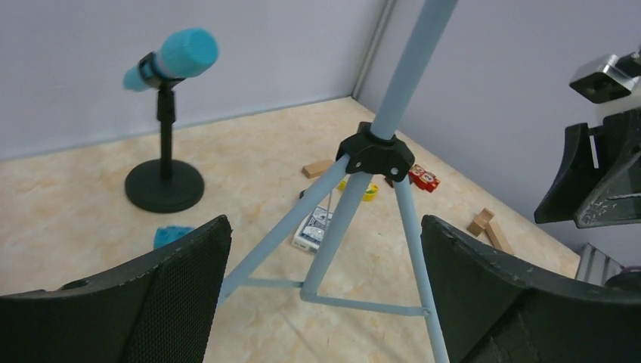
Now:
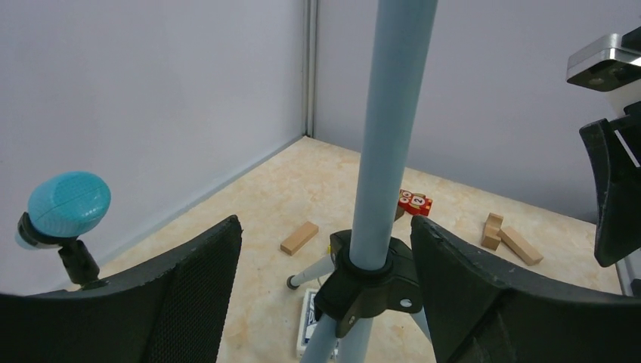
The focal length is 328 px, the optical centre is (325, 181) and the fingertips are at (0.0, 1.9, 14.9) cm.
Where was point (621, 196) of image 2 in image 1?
[572, 180]
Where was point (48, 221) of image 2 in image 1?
[176, 57]
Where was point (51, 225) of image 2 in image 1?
[176, 60]
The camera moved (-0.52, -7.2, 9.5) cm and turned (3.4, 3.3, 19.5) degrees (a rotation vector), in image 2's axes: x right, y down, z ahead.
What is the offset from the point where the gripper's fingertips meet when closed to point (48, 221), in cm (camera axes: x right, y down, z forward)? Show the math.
Match in image 1: (176, 57)
Lens distortion: small
With the camera's turn undone = (176, 57) rotated by (-3.4, -3.3, -19.5) degrees = (125, 135)
Disparity in y = 135 - 221 = -86 px
Pixels from centre = 135 - 181 = -46 px
Depth = (focal length * move down - pixels from centre * move ahead) / disparity = (328 * (-7.2) - (-46) * 9.5) / (-86) = (-2361.6 - (-437)) / (-86) = -1924.6 / (-86) = 22.4 cm
Right of the camera ~ -19.3 cm
Down from the camera ~ 2.8 cm
Offset = (right, down, depth) - fingertips = (-19.3, 2.8, 22.4) - (0.0, 1.9, 14.9) = (-19.3, 0.9, 7.5) cm
If I closed now, would that point be between the fingertips? no
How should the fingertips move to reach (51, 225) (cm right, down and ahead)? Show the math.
Match in image 1: (176, 60)
Lens distortion: small
With the camera's turn undone = (176, 60) rotated by (-3.4, -3.3, -19.5) degrees = (126, 138)
Disparity in y = 138 - 225 = -87 px
Pixels from centre = 138 - 181 = -43 px
Depth = (focal length * move down - pixels from centre * move ahead) / disparity = (328 * (-7.2) - (-43) * 9.5) / (-87) = (-2361.6 - (-408.5)) / (-87) = -1953.1 / (-87) = 22.4 cm
Right of the camera ~ -19.1 cm
Down from the camera ~ 3.1 cm
Offset = (right, down, depth) - fingertips = (-19.1, 3.1, 22.4) - (0.0, 1.9, 14.9) = (-19.1, 1.2, 7.5) cm
If I closed now, would that point be between the fingertips? no
